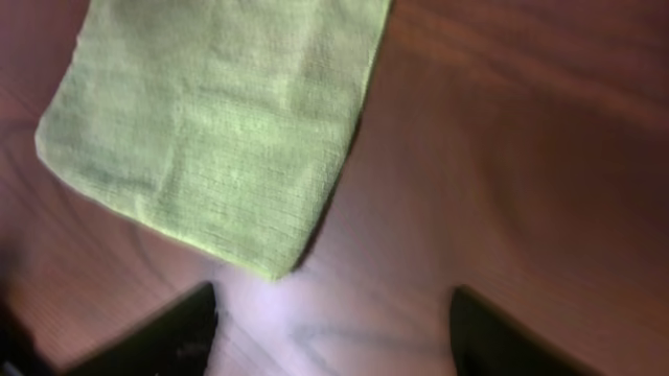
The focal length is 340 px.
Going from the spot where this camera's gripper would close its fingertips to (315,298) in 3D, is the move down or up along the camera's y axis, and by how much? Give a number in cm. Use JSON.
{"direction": "down", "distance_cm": 4.9}

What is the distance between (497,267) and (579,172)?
0.261 ft

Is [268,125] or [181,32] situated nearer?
[268,125]

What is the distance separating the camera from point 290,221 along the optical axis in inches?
10.32

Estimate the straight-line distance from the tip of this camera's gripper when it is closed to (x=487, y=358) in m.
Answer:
0.041

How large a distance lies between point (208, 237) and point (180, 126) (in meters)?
0.102

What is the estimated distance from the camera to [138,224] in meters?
0.308

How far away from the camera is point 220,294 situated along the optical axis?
0.915 ft

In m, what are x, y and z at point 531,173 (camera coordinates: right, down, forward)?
(0.131, -0.008, 0.221)

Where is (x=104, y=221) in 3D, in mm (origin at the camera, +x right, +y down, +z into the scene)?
(-217, 34, 321)

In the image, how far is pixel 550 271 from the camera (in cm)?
21.4

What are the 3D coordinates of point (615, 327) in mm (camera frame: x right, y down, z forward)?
(170, 85, 202)

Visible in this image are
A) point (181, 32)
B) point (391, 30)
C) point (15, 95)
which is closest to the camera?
point (391, 30)

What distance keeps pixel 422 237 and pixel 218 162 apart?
0.174 m

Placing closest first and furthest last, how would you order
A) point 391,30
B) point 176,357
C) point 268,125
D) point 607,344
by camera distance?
1. point 176,357
2. point 607,344
3. point 391,30
4. point 268,125

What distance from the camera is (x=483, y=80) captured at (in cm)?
23.4

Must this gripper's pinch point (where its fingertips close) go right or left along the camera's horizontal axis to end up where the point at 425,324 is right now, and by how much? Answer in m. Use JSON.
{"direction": "right", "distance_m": 0.065}

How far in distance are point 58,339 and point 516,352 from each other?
415 mm

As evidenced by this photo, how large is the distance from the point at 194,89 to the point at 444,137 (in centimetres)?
21.6

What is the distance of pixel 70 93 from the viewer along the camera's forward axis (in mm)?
346

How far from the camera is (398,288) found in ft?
0.783

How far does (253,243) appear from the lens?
26.9cm

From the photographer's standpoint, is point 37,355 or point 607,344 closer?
point 607,344

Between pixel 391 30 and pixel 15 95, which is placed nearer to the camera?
pixel 391 30

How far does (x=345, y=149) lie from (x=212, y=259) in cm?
14.4

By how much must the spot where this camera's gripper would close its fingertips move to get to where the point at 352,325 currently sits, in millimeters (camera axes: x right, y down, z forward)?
(16, 66, 151)

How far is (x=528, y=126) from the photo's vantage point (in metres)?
0.224
